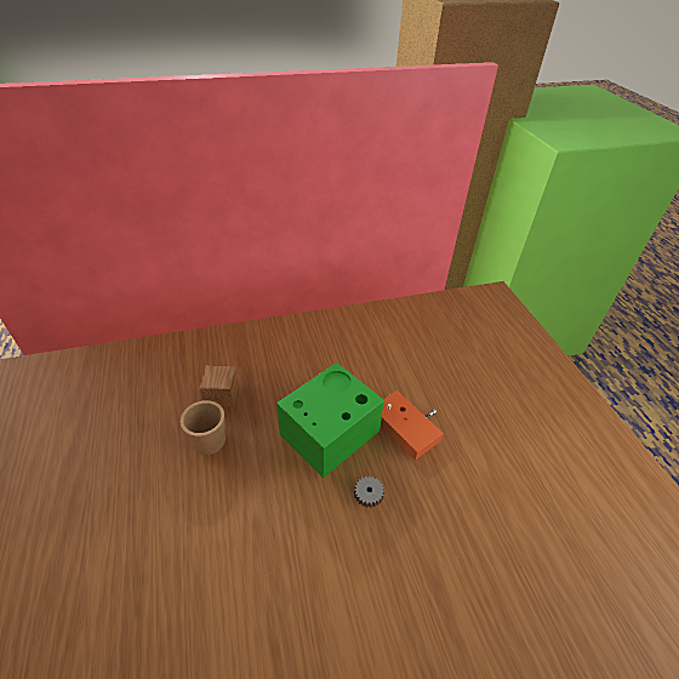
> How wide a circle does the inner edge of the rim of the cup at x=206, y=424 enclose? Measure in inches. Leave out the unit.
2.0
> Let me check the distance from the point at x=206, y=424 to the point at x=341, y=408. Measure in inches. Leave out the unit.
8.1
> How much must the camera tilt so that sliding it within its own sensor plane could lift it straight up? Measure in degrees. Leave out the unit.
44
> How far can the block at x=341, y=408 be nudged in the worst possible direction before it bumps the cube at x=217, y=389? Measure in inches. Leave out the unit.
3.5
